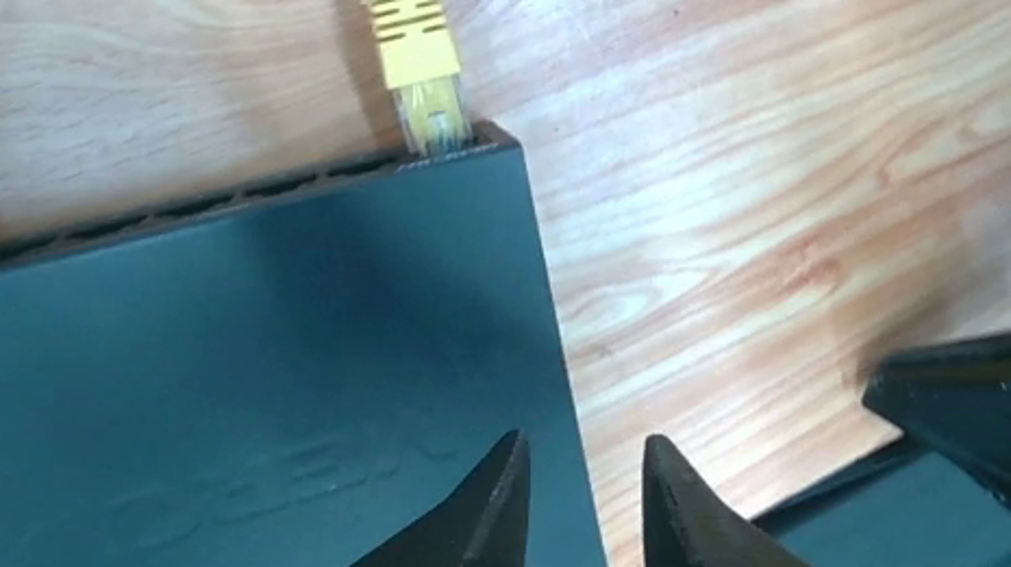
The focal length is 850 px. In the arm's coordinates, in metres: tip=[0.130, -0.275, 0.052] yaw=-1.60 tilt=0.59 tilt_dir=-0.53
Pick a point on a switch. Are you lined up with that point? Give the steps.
Switch: at (207, 381)
Going straight down, the gripper lands at: (553, 412)
Offset right in the image ≈ -0.061 m
Offset up in the image ≈ 0.014 m
Image right, in the arm's axes = (cos(yaw), sin(yaw)) = (cos(-1.60), sin(-1.60)) = (-0.029, -1.000)
Image up, in the arm's axes = (-sin(yaw), cos(yaw)) = (1.000, -0.029)
Move = offset right * image right + offset up * image up = -0.061 * (-0.029, -1.000) + 0.014 * (1.000, -0.029) = (0.016, 0.061) m
New position = tip + move = (0.130, -0.275) + (0.016, 0.061) = (0.146, -0.214) m
Length of the move = sqrt(0.016^2 + 0.061^2) = 0.063 m
Lined up (within 0.02 m)? 0.063 >= 0.02, so no
